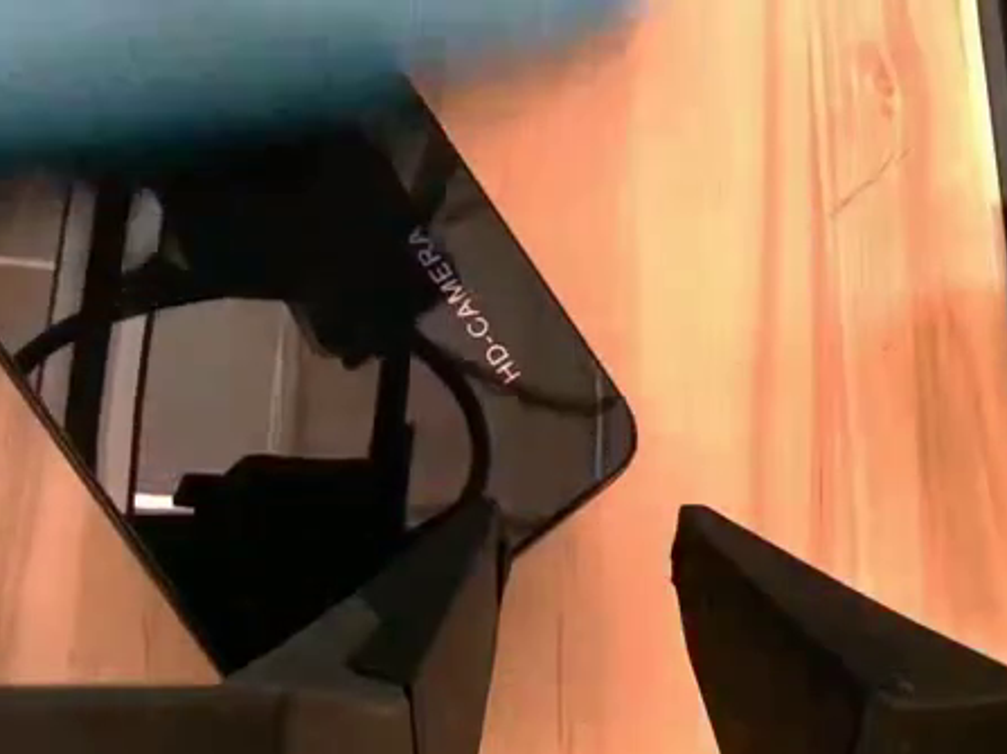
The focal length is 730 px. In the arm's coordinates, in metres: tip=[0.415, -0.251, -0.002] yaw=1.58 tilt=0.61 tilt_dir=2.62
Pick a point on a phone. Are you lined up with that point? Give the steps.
Phone: at (248, 386)
Going straight down, the gripper lands at: (583, 538)
Error right in the image ≈ -0.050 m
Error up in the image ≈ 0.021 m
Image right, in the arm's axes = (cos(yaw), sin(yaw)) = (cos(1.58), sin(1.58)) = (-0.009, 1.000)
Image up, in the arm's axes = (-sin(yaw), cos(yaw)) = (-1.000, -0.009)
Move = error right · image right + error up · image up = -0.050 · (-0.009, 1.000) + 0.021 · (-1.000, -0.009) = (-0.021, -0.050) m
Goal = tip + move = (0.415, -0.251) + (-0.021, -0.050) = (0.394, -0.301) m
Distance to move = √((-0.021)² + (-0.050)²) = 0.054 m
Lined up (within 0.02 m)? 0.054 ≥ 0.02, so no
